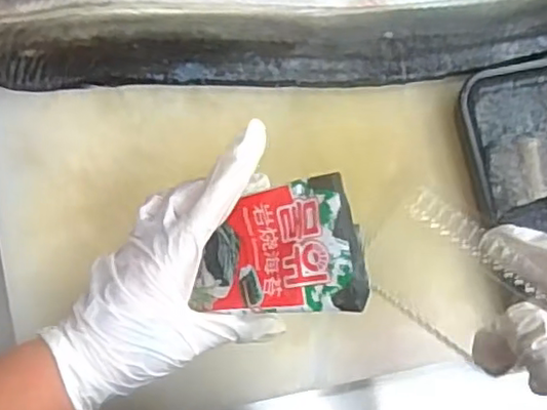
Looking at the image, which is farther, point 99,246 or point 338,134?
point 338,134

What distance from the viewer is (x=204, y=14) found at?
49.7 cm

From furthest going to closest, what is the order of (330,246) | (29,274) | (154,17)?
(154,17), (29,274), (330,246)

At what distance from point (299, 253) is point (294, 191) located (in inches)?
1.31

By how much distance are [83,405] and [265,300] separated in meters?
0.115

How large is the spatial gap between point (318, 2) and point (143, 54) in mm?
141

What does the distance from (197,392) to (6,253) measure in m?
0.164

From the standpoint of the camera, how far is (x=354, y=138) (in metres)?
0.519

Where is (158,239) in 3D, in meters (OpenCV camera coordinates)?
(-0.063, 0.019, 0.357)

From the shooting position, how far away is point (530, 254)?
12.09 inches

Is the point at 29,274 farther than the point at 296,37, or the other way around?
the point at 296,37

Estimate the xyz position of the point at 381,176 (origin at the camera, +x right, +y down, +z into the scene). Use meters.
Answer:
(0.080, -0.020, 0.512)

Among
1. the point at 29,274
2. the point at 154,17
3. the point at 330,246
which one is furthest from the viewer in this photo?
the point at 154,17

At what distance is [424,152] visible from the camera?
0.520m

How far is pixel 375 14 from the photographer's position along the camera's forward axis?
0.531 metres

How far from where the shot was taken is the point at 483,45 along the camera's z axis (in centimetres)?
54.6

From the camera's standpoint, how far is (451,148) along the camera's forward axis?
20.57 inches

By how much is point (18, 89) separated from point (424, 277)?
1.066 feet

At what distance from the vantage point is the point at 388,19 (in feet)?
1.742

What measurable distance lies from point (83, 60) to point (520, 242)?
0.318m

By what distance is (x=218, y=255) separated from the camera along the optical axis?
0.394 m

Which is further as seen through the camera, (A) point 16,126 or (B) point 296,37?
(B) point 296,37

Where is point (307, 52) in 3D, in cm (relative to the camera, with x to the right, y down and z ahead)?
(2.3, -11.1, 50.9)
